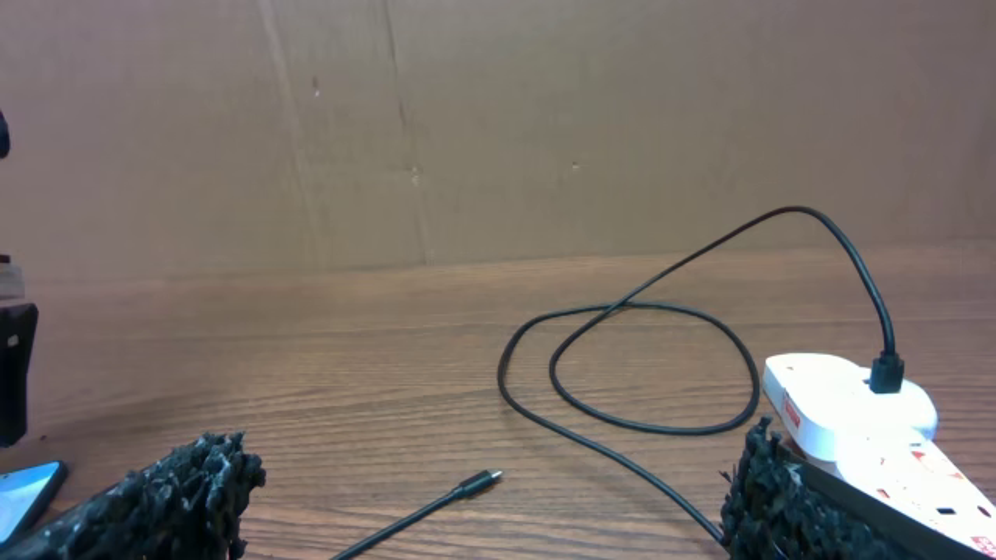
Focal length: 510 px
**Question:** With the connector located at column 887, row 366 as the goal, is the required motion of the phone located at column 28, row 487 to the left or to the right in the image?
**Answer:** Right.

**Question:** To get the phone to the connector, which way does it have to go in the frame: down or up?
**Answer:** Up.

